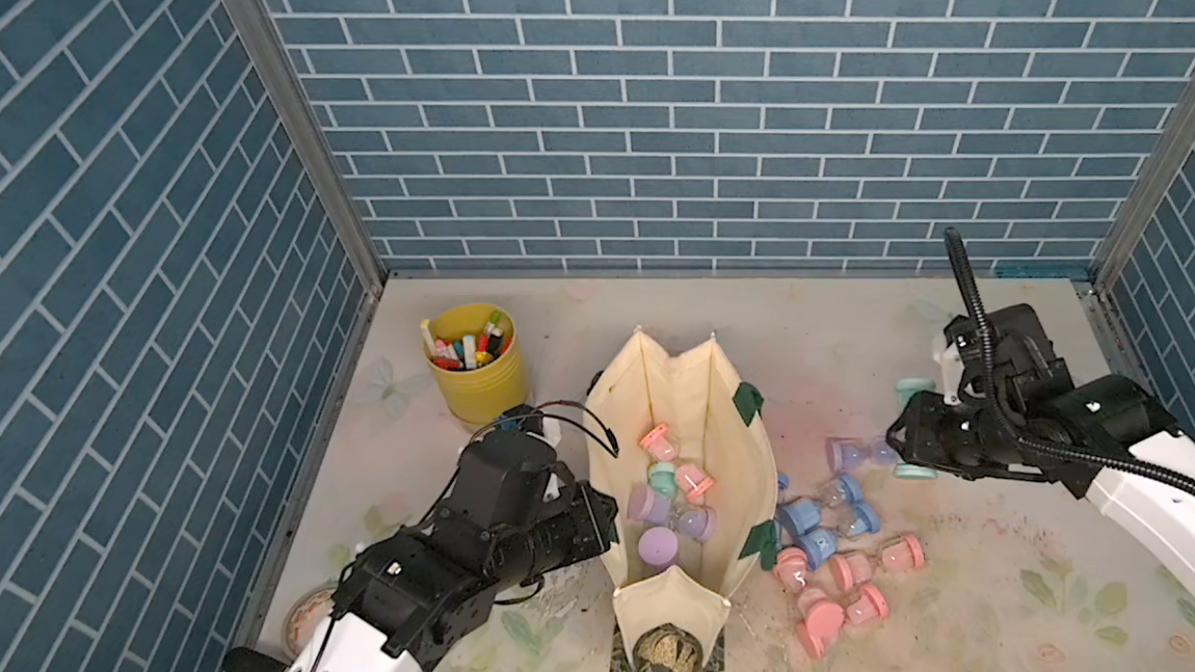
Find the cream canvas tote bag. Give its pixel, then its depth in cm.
(686, 458), 100.3 cm
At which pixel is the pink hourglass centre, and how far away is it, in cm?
(694, 483), 93.6 cm
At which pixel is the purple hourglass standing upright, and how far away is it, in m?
(658, 545), 0.831 m
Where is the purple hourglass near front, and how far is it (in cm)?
(696, 520), 91.4 cm
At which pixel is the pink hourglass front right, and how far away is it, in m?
(908, 549), 0.902 m
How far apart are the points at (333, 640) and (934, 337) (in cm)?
91.3
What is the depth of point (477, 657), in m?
0.853
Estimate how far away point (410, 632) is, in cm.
48.4
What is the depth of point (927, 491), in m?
0.993
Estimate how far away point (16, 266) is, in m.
0.616
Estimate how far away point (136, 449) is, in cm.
74.9
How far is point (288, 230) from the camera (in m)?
1.025
